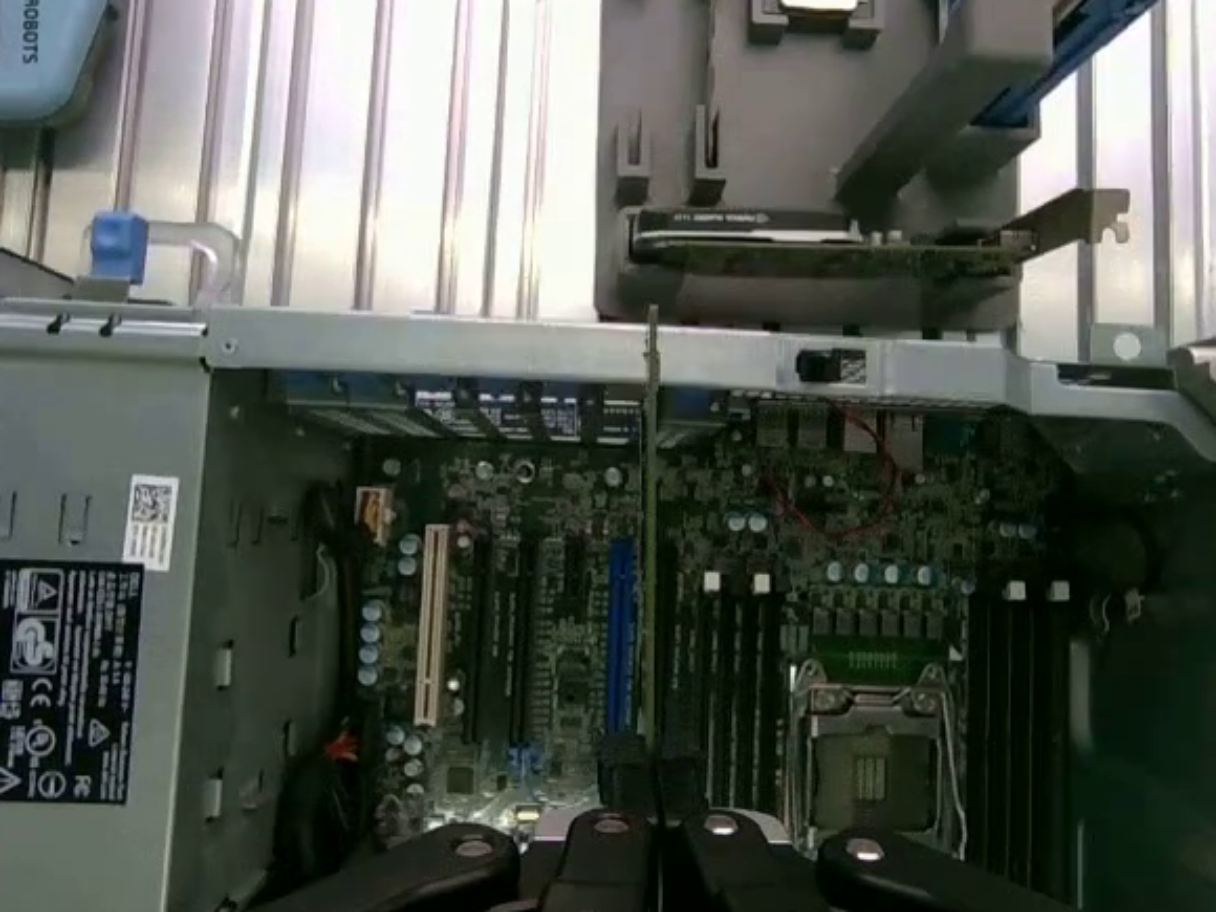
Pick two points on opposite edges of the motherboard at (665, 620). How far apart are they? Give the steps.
Real size ≈ 27.1 cm
Edges: (361, 616), (967, 625)
Size in pixels = √((967 - 361)² + (625 - 616)²) = 606 px
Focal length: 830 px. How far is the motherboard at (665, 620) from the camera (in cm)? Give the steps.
Distance from the camera = focal length × real size / size in pixels = 830 × 27.1 / 606 = 37.1 cm
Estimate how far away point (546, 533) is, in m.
0.37
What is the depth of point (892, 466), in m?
0.37
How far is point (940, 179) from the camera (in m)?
0.41
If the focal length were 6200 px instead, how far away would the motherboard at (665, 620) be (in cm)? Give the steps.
Distance from the camera = focal length × real size / size in pixels = 6200 × 27.1 / 606 = 277.3 cm
